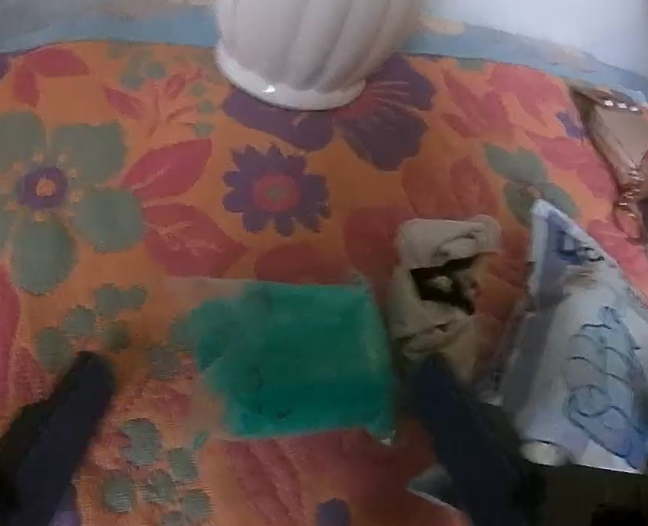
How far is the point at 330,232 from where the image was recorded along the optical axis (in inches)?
6.47

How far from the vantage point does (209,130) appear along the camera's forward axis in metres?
0.172

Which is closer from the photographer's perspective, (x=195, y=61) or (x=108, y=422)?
(x=108, y=422)

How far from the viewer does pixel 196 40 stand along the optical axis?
0.657 ft

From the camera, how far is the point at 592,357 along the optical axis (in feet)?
0.409

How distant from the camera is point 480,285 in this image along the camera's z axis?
17.5 centimetres

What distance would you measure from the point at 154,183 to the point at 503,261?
0.460 ft

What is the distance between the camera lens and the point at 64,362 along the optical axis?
11.0cm

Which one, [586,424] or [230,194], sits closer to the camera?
[586,424]

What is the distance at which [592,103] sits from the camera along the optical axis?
0.931 ft

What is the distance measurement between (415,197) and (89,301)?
0.425ft

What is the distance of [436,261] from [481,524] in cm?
8.2

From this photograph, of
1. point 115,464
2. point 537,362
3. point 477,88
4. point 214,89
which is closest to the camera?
point 115,464

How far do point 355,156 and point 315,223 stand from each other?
0.139ft

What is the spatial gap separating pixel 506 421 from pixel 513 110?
0.738 feet

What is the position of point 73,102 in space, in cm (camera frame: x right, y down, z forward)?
(-9.7, -6.3, 15.7)

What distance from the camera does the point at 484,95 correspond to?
0.256m

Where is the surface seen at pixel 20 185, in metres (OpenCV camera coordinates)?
(-0.101, -0.025, 0.131)

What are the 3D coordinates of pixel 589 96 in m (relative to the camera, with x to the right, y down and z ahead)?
(0.200, -0.116, 0.288)

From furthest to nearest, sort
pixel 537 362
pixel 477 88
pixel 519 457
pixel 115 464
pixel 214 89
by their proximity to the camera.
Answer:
pixel 477 88 > pixel 214 89 > pixel 537 362 > pixel 115 464 > pixel 519 457

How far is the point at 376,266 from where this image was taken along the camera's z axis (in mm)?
163

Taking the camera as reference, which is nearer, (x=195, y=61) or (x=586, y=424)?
(x=586, y=424)

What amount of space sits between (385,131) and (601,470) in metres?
0.168
